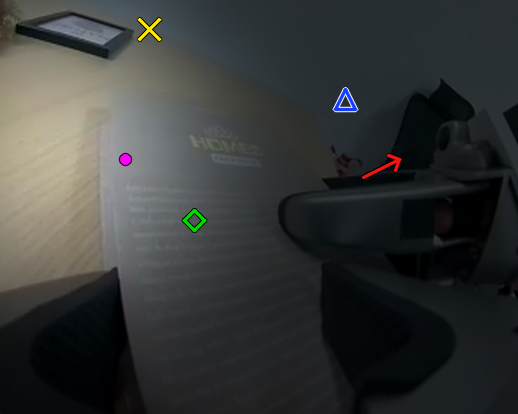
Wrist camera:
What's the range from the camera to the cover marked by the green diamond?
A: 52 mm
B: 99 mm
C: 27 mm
B
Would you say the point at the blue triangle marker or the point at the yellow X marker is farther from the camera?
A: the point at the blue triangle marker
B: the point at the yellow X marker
A
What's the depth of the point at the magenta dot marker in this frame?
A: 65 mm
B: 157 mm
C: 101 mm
C
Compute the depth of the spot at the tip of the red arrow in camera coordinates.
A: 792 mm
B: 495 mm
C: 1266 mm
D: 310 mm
C
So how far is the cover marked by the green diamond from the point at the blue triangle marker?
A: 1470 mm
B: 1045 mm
A
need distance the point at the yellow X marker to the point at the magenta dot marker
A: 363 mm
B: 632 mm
B
